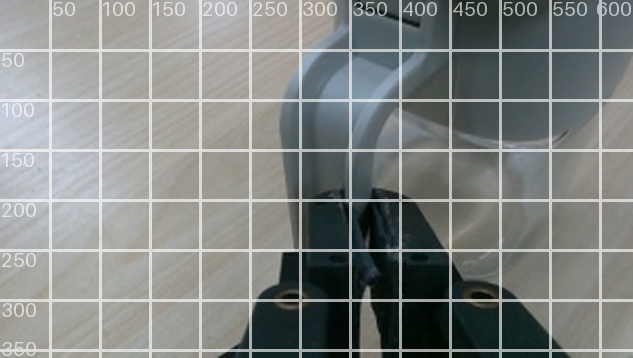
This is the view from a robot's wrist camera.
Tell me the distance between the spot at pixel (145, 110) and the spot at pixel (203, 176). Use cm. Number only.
6.9

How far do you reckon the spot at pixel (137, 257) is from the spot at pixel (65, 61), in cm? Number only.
18.7

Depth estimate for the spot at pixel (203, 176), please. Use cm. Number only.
20.6

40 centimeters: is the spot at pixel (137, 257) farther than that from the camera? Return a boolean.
False

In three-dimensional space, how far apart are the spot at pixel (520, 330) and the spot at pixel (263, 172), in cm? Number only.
15.3

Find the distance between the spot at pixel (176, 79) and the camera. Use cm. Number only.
26.6

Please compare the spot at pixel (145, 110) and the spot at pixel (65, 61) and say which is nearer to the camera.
spot at pixel (145, 110)

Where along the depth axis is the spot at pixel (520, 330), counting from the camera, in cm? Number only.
6.2

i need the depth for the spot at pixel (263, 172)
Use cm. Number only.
20.3

